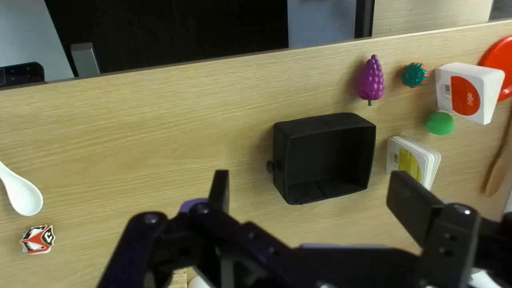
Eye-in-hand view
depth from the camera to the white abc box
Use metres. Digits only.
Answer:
0.527
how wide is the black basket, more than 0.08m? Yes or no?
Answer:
yes
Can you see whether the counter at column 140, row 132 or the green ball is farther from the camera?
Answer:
green ball
